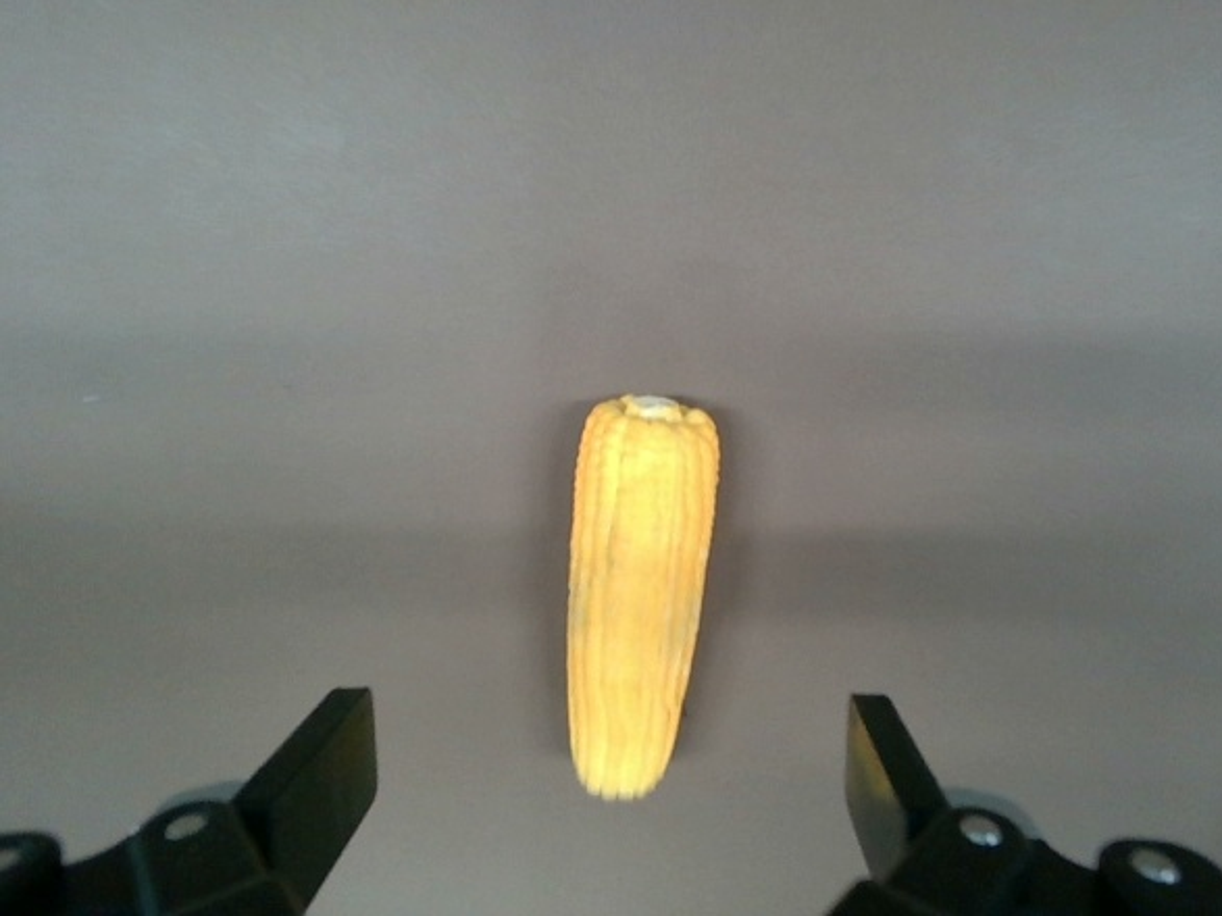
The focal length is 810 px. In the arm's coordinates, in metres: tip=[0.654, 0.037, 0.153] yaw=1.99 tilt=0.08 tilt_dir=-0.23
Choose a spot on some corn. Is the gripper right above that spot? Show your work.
Corn: pixel (650, 452)
Spot straight below the gripper: (652, 536)
Gap right in the picture: about 0.000 m
Gap up in the picture: about 0.029 m
Picture right, in the arm's axes = (cos(yaw), sin(yaw)) = (cos(1.99), sin(1.99)) = (-0.407, 0.913)
Picture up, in the arm's axes = (-sin(yaw), cos(yaw)) = (-0.913, -0.407)
Move = gap right * picture right + gap up * picture up = 0.000 * (-0.407, 0.913) + 0.029 * (-0.913, -0.407) = (-0.026, -0.012) m
New position = tip + move = (0.654, 0.037) + (-0.026, -0.012) = (0.628, 0.025) m
Length of the move = sqrt((-0.026)^2 + (-0.012)^2) = 0.029 m
Lined up (within 0.02 m)? 0.029 >= 0.02, so no
